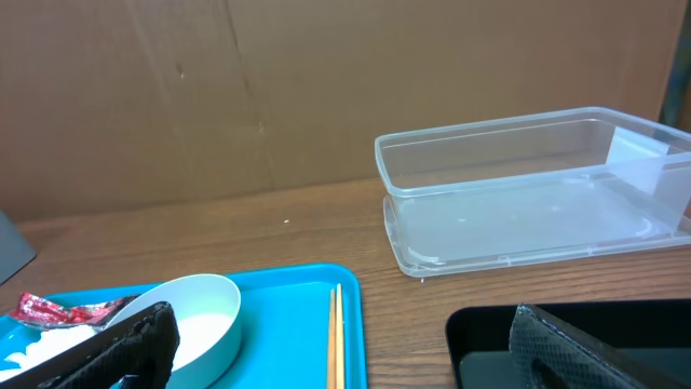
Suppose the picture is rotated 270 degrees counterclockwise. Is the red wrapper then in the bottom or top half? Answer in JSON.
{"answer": "top"}

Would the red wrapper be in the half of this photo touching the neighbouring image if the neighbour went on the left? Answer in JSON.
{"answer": "yes"}

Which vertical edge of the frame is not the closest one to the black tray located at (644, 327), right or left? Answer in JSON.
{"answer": "left"}

